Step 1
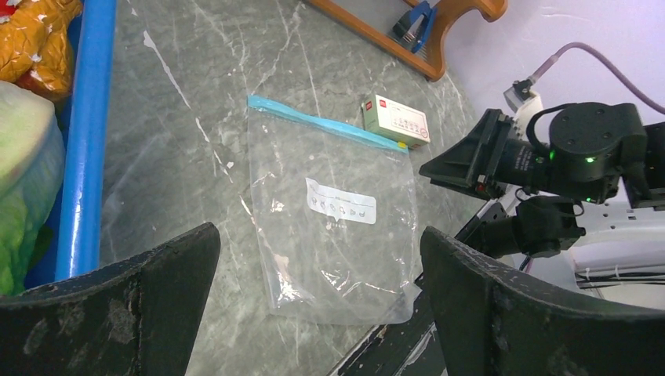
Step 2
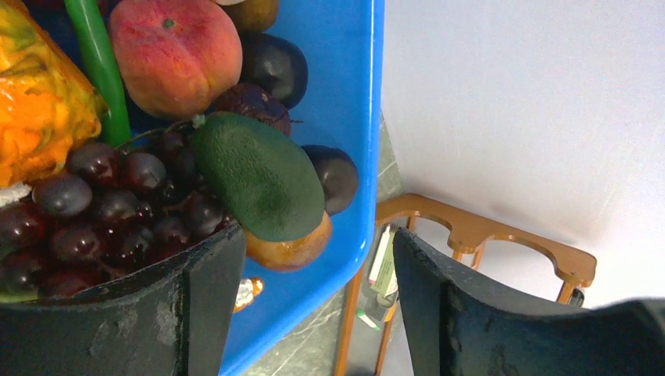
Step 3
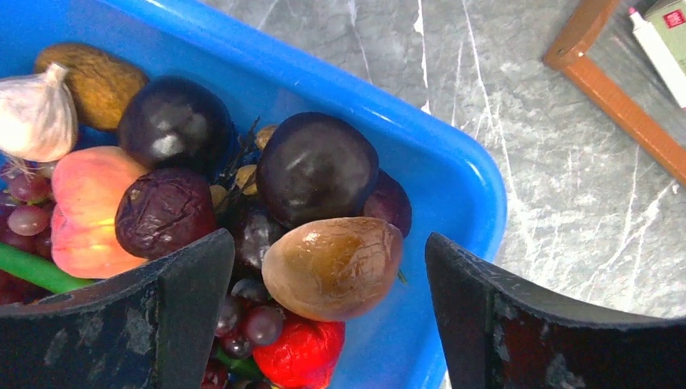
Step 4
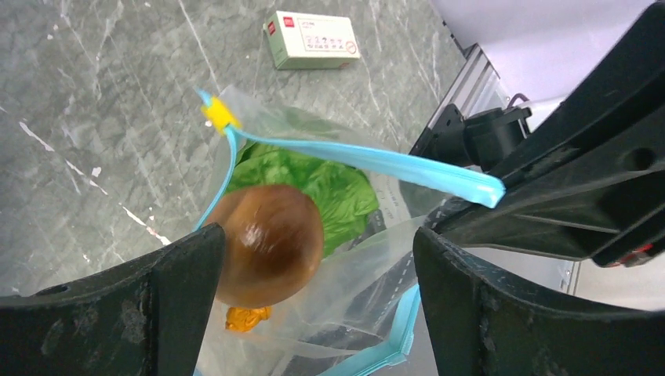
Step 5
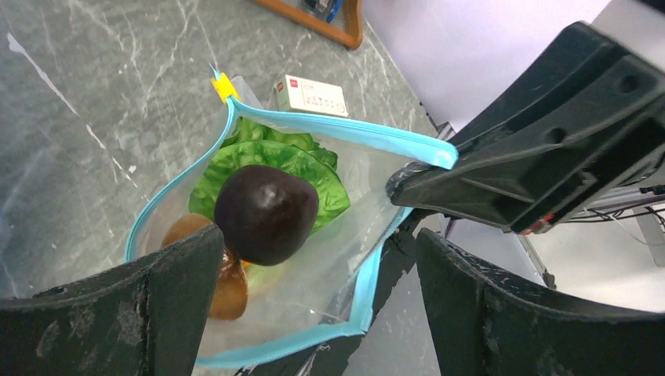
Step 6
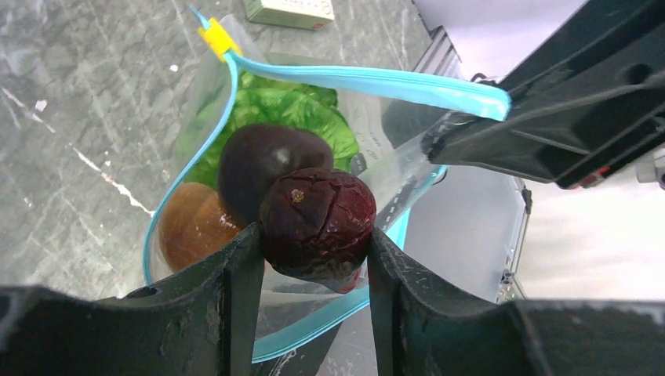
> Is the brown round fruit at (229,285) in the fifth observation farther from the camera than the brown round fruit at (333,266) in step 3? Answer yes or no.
Yes.
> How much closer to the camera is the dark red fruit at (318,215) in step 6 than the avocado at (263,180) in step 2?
4.4 centimeters.
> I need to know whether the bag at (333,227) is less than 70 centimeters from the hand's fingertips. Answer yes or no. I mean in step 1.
Yes.
